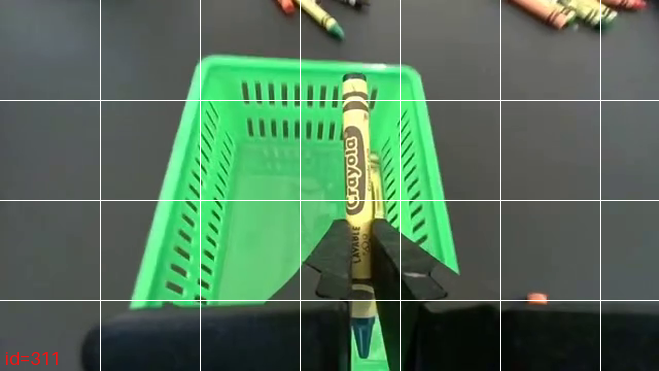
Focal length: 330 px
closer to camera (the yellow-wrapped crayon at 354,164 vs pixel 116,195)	The yellow-wrapped crayon at 354,164.
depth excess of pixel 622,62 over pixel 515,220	82 mm.
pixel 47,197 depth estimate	188 mm.
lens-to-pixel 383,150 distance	199 mm.
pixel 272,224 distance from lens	188 mm.
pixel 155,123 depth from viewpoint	219 mm.
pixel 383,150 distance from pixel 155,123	149 mm.
